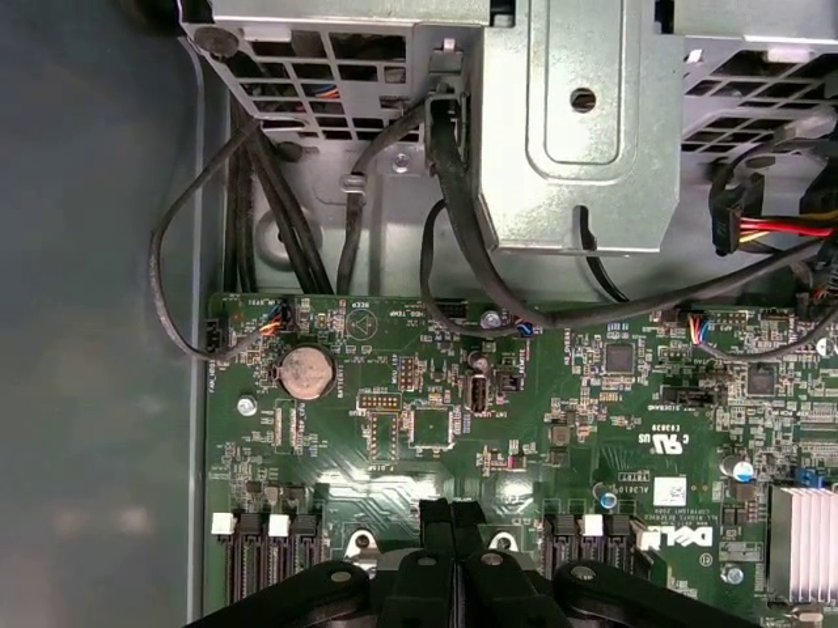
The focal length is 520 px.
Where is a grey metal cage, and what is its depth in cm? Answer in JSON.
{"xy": [576, 131], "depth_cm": 12.2}
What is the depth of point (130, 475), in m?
0.154
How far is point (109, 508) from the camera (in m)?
0.142
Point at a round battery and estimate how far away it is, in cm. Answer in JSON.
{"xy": [305, 372], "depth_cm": 19.7}
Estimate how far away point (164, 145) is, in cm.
16.8
